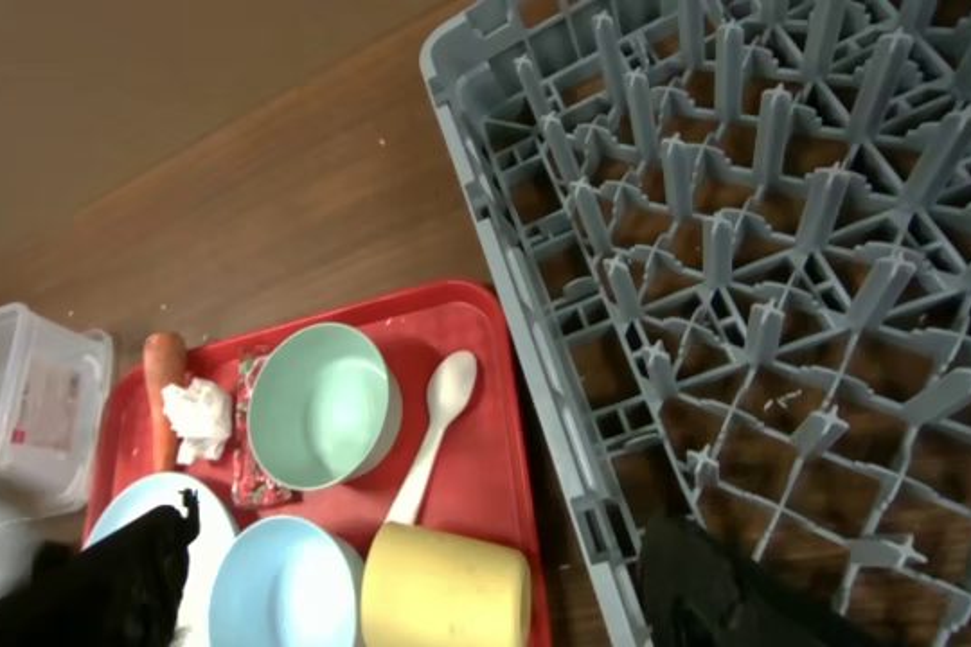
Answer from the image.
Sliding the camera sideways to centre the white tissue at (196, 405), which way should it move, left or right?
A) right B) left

B

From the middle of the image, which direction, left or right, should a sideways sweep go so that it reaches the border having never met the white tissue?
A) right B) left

A

